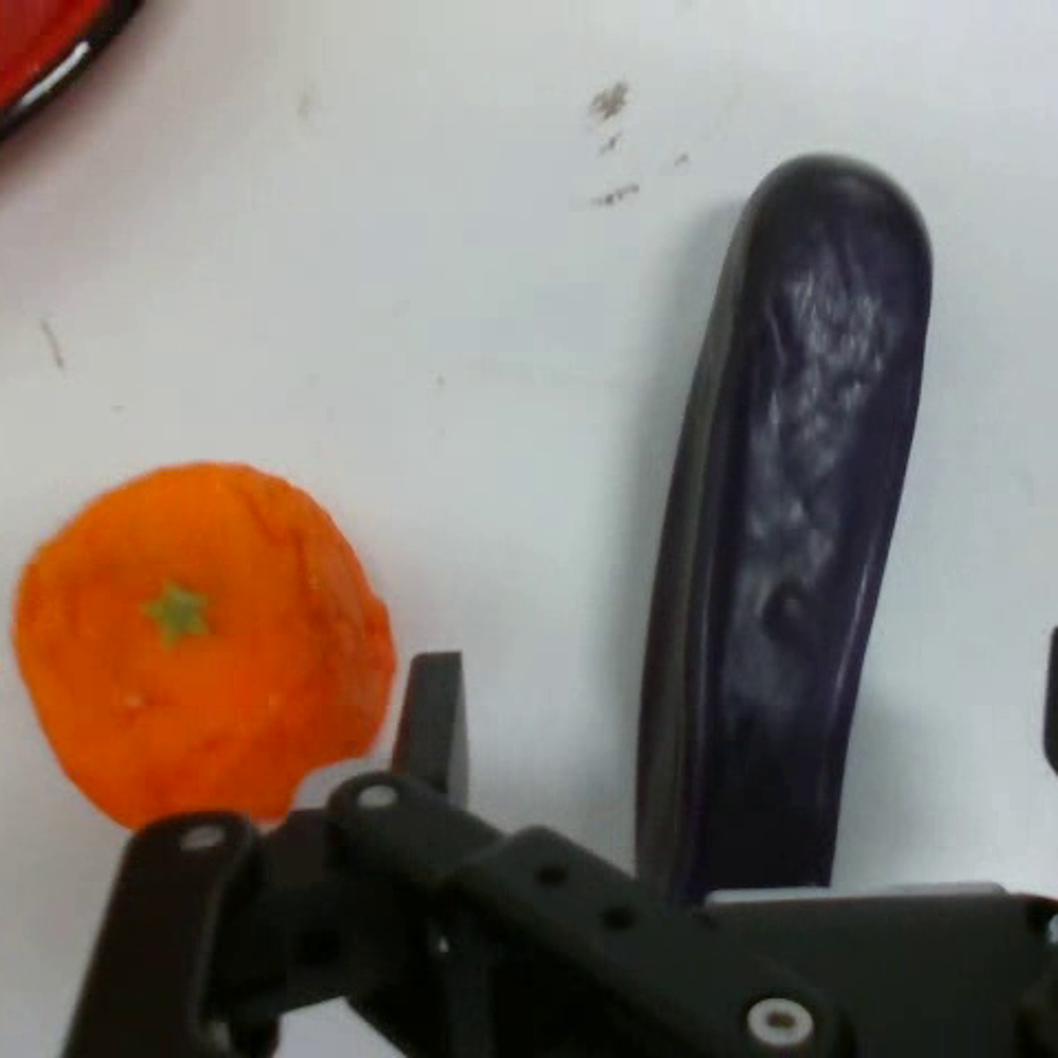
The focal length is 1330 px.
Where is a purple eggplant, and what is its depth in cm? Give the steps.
Pixel: (783, 549)
Endpoints: (665, 509), (886, 551)
Span in the image = sqrt((886 - 665)**2 + (551 - 509)**2) = 225 px
Actual span ~ 4.1 cm
Distance = focal length * actual span / span in the image = 1330 * 4.1 / 225 = 24.2 cm
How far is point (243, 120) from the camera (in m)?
0.271
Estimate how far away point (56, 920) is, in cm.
24.1
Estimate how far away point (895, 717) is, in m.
0.252
